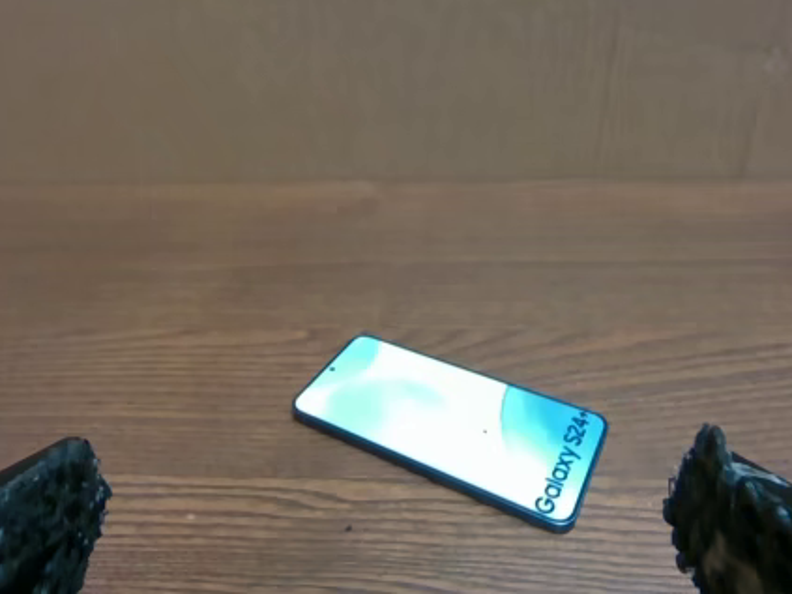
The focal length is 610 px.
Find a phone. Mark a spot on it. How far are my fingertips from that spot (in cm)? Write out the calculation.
Where the fingertips would meet: at (392, 473), depth ≈ 9.5 cm
Phone: at (502, 443), depth ≈ 30.6 cm
Ahead = object depth - fingertip depth = 30.6 - 9.5 = 21.1 cm
Right of the fingertips ≈ 5.3 cm
Down from the fingertips ≈ 5.9 cm
Straight-line distance = sqrt(ahead^2 + right^2 + down^2) = sqrt(21.1^2 + 5.3^2 + 5.9^2) = 22.5 cm
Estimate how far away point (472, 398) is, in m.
0.334
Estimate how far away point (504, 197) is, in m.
0.578
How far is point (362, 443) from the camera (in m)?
0.313
